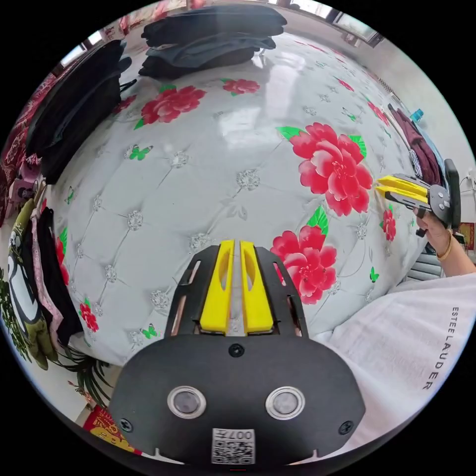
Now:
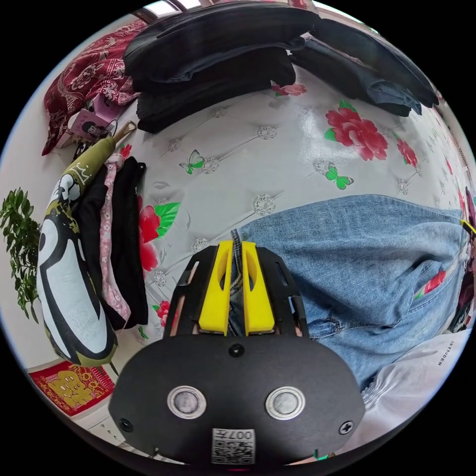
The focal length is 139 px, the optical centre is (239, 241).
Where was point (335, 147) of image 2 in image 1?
[139, 134]
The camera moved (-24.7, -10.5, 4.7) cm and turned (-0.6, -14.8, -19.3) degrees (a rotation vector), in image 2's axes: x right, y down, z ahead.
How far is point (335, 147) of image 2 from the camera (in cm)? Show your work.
Same point in image 1: (139, 134)
Lens distortion: too large to triangulate
Depth by eye ≈ 18.4 cm
